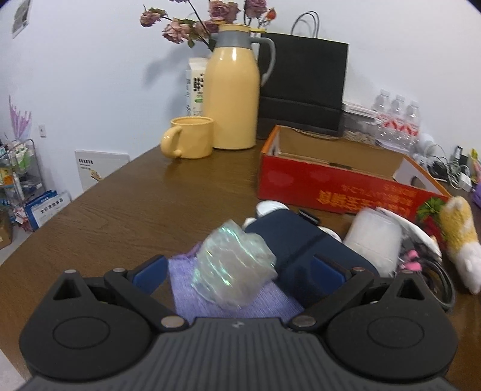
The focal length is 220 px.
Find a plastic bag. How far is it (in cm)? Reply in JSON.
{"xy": [236, 262], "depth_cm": 15.3}
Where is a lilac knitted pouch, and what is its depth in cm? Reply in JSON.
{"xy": [271, 303], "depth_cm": 17.6}
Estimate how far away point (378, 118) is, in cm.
57.8
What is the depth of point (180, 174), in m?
0.402
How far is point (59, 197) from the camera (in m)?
1.127
